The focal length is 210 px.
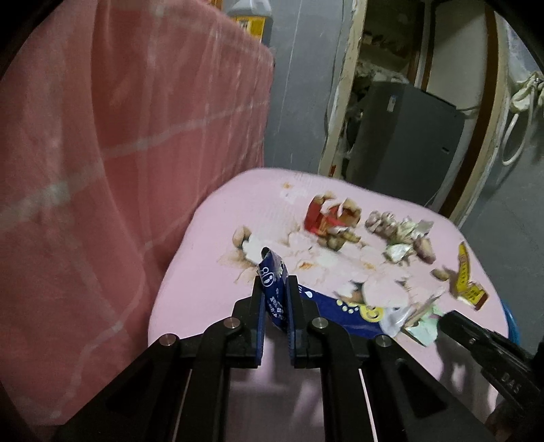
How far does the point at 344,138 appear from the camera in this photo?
4.738 ft

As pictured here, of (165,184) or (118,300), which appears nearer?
(118,300)

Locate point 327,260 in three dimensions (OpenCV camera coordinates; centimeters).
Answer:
(5.2, 3.0, 19.2)

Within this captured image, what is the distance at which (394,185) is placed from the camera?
104.4 cm

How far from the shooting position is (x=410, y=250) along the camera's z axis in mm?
210

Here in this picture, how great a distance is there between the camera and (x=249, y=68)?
278 mm

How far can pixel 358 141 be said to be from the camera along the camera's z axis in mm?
1325

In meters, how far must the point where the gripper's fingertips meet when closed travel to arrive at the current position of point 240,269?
0.05

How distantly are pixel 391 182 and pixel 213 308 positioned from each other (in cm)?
119.4

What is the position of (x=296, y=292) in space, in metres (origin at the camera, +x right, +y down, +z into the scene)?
(0.012, 0.032, 0.103)

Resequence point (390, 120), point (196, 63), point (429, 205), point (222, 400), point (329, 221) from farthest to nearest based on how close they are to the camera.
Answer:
point (429, 205), point (390, 120), point (329, 221), point (196, 63), point (222, 400)

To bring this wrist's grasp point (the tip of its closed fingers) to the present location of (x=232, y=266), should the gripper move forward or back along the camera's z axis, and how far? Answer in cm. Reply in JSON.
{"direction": "forward", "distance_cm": 4.3}

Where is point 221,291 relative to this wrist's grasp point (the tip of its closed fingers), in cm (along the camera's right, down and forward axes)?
(-4.0, 1.4, 2.3)

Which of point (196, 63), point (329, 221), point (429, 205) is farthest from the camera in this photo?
point (429, 205)

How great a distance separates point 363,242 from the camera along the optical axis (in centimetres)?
24.0

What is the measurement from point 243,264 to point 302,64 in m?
0.63

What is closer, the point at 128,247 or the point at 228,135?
the point at 128,247

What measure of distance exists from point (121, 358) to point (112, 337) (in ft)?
0.09

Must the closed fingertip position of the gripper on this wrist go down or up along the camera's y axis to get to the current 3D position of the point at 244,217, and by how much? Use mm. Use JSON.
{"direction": "up", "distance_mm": 48}

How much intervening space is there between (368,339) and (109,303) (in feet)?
0.51

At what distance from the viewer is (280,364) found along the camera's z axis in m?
0.11

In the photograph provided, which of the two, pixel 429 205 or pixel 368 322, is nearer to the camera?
pixel 368 322

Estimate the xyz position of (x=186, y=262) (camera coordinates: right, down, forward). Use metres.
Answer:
(-0.079, 0.031, 0.178)

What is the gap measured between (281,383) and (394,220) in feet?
0.77

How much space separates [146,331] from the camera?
0.484 ft

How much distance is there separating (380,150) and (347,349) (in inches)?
47.23

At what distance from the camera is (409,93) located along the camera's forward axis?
2.319ft
